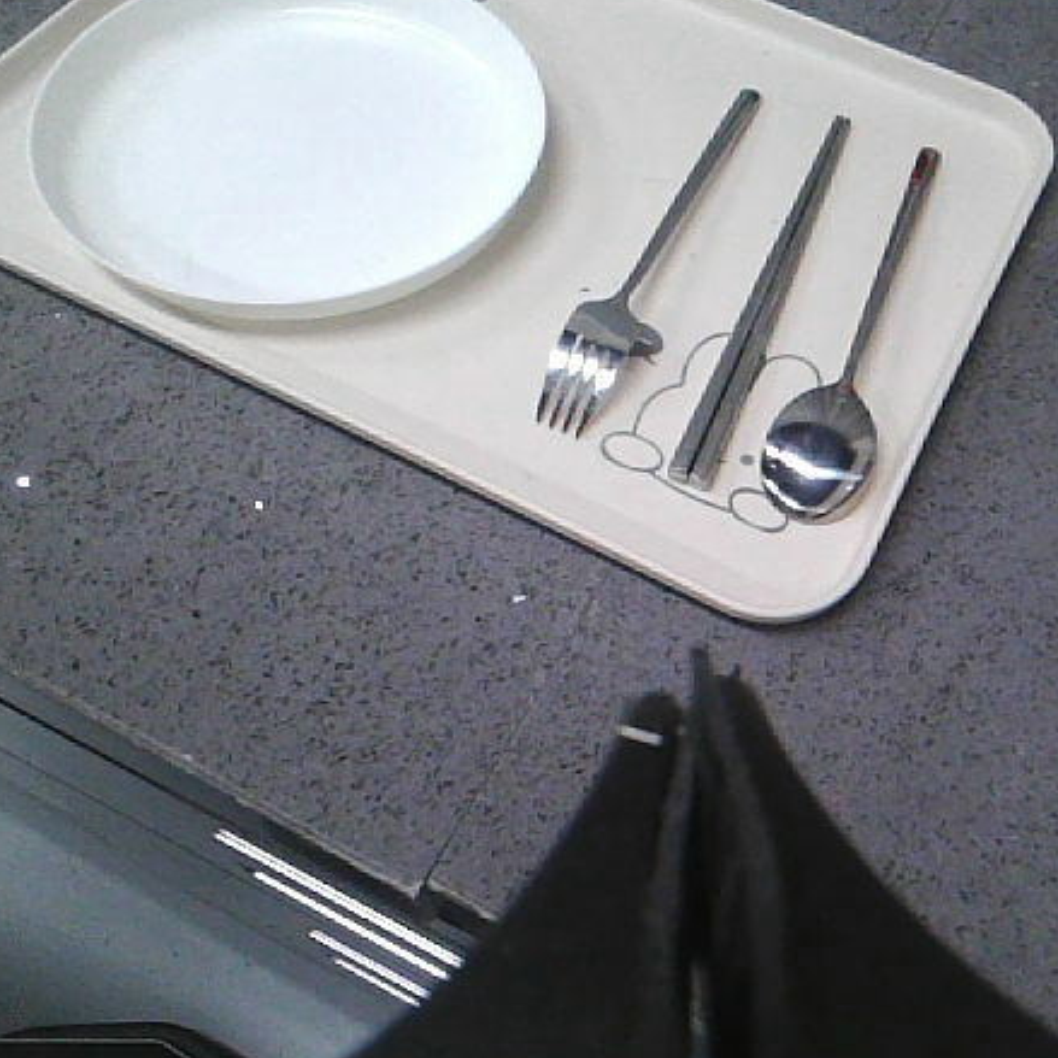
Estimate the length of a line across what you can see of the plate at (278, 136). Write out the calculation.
Real size ≈ 18.4 cm
Edge pixels: (30, 137), (543, 137)
Size in the image = 543 − 30 = 513 px
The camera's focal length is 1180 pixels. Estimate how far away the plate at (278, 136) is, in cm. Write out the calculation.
Distance = focal length × real size ÷ size in the image = 1180 × 18.4 ÷ 513 = 42.3 cm
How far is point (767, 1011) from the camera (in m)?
0.065
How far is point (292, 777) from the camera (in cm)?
33.1
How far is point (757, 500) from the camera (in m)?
0.389
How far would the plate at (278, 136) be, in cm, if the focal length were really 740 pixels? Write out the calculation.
Distance = focal length × real size ÷ size in the image = 740 × 18.4 ÷ 513 = 26.5 cm
